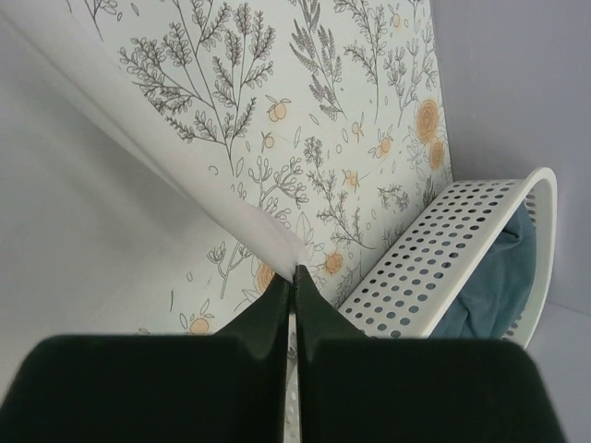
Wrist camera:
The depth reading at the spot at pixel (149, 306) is 20 cm.
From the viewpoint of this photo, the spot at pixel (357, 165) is 28 cm away.
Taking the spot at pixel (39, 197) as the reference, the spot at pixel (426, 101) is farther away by 18 cm.
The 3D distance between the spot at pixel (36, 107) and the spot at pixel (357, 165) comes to 21 cm.
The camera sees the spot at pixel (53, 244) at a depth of 16 cm.
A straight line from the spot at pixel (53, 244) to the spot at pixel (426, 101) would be 31 cm long.
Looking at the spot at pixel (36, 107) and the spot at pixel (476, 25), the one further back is the spot at pixel (476, 25).
